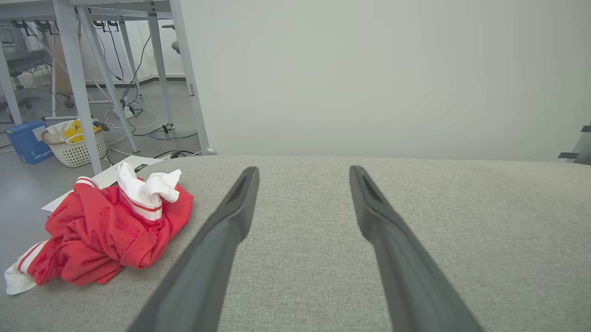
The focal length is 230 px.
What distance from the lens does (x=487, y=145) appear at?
2.205ft

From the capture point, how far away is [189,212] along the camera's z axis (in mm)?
301

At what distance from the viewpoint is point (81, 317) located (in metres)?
0.206

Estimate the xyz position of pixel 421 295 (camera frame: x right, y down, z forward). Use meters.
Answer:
(0.031, 0.034, 0.053)

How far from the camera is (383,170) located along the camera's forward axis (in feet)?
1.388

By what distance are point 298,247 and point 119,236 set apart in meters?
0.189

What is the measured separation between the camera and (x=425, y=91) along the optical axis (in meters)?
0.609

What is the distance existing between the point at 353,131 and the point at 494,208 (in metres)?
0.412

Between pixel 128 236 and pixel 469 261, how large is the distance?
14.74 inches

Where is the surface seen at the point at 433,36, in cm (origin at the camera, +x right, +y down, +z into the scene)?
(34.2, -30.0, 54.0)

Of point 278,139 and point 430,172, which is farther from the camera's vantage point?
point 278,139

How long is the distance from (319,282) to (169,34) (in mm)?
2985

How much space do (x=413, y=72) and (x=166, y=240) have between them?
65.3 centimetres

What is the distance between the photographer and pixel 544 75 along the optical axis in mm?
558

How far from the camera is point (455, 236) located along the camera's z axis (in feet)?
0.920

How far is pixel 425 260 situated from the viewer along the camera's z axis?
0.061 m

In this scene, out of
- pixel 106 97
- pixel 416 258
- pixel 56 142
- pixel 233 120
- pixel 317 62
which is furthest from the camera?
pixel 106 97

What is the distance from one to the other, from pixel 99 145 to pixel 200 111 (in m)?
0.878

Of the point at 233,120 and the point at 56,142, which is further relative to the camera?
the point at 56,142

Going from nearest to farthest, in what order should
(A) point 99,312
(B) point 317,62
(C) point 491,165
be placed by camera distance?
(A) point 99,312 → (C) point 491,165 → (B) point 317,62

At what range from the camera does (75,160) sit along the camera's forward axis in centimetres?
109.5

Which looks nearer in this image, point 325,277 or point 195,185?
point 325,277

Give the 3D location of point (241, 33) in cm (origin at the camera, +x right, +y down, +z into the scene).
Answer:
(-13.8, -32.4, 57.7)
